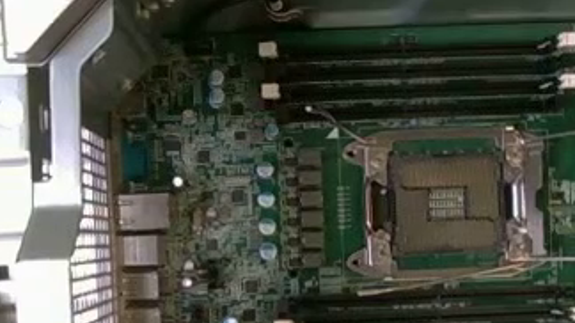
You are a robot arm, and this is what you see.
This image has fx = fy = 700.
**Question:** Suppose a fan blew on the motherboard @ x=425, y=249 from the side that faces the centre of the picture. Which way would it get pushed, left or right? Answer in JSON.
**Answer:** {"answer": "right"}

**Question:** Would the CPU socket be cut away before the middle if you cropped the photo bit by bit from its right side? Answer in JSON.
**Answer:** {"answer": "yes"}

